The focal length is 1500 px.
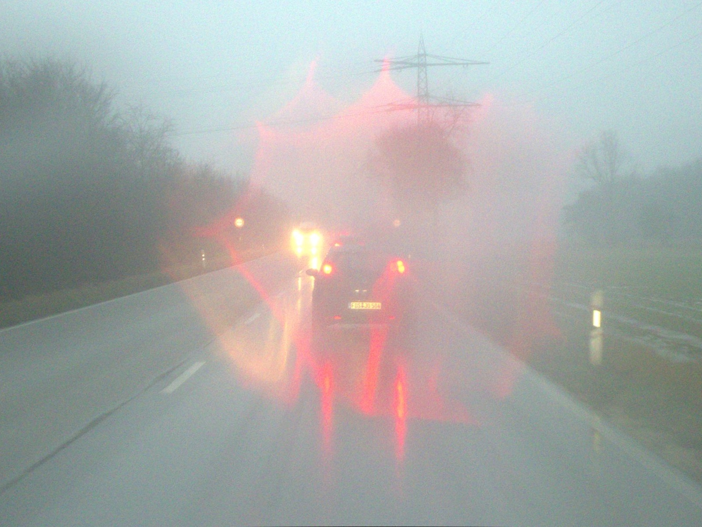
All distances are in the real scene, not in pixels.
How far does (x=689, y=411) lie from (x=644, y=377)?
377 cm

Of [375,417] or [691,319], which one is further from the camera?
[375,417]

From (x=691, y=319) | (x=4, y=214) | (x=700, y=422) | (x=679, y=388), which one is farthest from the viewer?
(x=4, y=214)

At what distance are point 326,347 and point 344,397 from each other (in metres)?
0.82

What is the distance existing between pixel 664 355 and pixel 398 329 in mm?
5804

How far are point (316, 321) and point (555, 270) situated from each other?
6.19 m

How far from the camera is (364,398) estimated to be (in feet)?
74.2

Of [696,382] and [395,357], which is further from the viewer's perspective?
[395,357]

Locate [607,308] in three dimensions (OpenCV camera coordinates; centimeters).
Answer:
(295, 51, 1726)

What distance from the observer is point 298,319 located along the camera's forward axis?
22604mm

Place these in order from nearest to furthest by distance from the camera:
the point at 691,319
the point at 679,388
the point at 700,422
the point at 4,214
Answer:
the point at 700,422 < the point at 679,388 < the point at 691,319 < the point at 4,214

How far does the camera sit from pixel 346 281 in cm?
2275

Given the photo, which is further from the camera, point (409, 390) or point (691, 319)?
point (409, 390)

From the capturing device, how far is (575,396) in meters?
17.3

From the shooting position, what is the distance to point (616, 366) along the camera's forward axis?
1729cm

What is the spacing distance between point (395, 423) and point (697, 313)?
6628 millimetres

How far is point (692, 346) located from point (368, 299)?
6642mm

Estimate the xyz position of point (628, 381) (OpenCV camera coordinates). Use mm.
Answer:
(2879, 1213, 15563)

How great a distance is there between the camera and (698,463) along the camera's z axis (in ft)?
34.5

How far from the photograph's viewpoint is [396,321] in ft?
74.3

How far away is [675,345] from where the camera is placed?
17.3m

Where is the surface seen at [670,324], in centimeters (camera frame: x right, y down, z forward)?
(369, 70, 1730)

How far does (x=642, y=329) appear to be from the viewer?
17.3 metres
